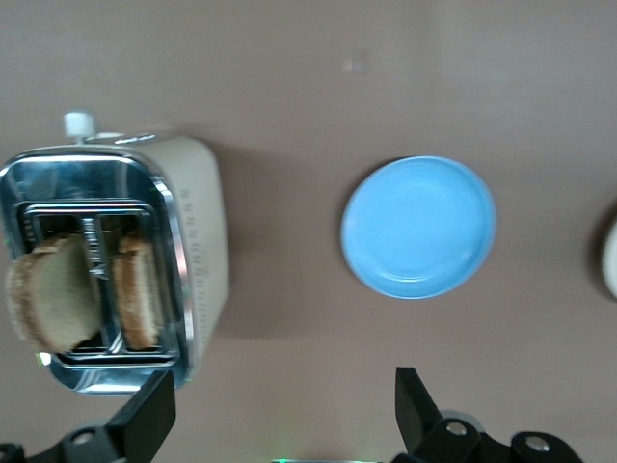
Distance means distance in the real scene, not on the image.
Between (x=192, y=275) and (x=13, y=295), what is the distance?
0.449 ft

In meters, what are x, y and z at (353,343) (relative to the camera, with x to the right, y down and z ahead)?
(0.064, 0.166, 0.574)

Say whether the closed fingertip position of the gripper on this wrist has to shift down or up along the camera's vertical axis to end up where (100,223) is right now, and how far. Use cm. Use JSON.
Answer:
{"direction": "up", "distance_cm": 7.3}

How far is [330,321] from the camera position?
560 millimetres

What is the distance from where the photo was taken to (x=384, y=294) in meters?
0.547

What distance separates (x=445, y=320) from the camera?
564 millimetres

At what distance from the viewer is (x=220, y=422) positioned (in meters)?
0.619

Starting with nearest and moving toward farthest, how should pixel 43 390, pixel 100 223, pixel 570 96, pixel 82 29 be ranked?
pixel 100 223 < pixel 82 29 < pixel 570 96 < pixel 43 390

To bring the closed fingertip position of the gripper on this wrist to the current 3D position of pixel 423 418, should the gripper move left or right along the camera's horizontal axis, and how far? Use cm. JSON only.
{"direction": "right", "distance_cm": 4.5}

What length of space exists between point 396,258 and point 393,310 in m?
0.086

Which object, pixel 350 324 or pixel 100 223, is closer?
pixel 100 223

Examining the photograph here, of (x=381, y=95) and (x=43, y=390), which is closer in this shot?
(x=381, y=95)

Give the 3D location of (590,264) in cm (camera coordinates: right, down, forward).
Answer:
(40.6, 4.2, 53.8)

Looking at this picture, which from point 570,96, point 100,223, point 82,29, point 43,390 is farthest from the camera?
point 43,390

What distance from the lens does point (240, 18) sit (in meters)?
0.430

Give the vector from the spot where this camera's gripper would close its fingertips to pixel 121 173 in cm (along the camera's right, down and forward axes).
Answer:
(-14.5, -11.3, 14.0)

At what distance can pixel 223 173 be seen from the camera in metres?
0.487

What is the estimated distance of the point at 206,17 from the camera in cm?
42.9

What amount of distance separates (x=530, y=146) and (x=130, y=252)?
1.599 feet

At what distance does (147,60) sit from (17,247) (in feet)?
0.843

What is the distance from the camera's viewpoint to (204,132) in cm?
46.9

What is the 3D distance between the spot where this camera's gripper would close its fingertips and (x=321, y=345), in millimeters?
424

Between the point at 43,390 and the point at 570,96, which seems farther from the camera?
the point at 43,390

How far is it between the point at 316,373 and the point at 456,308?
0.238m

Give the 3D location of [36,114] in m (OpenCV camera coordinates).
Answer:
(-0.341, -0.150, 0.458)

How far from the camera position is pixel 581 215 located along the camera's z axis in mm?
514

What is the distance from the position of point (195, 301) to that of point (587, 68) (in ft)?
1.748
